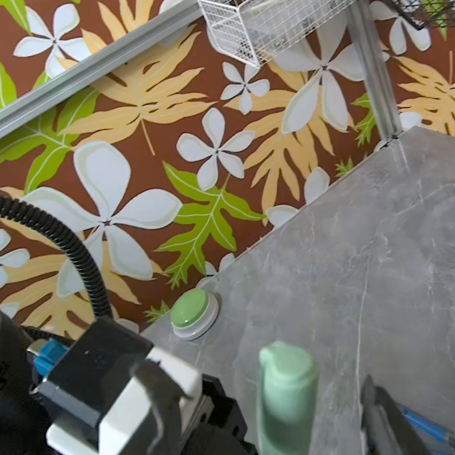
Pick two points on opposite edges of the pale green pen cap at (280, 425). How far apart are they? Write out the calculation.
Real size ≈ 1.2 cm
Edge pixels: (257, 425), (311, 427)
Size in the image = √((311 - 257)² + (427 - 425)²) = 54 px
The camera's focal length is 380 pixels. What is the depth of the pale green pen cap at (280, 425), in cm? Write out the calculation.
Depth = focal length × real size / size in the image = 380 × 1.2 / 54 = 8.4 cm
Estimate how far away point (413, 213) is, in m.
0.63
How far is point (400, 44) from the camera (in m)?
0.72
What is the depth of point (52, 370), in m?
0.13
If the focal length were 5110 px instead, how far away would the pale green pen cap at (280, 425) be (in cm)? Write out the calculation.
Depth = focal length × real size / size in the image = 5110 × 1.2 / 54 = 113.6 cm
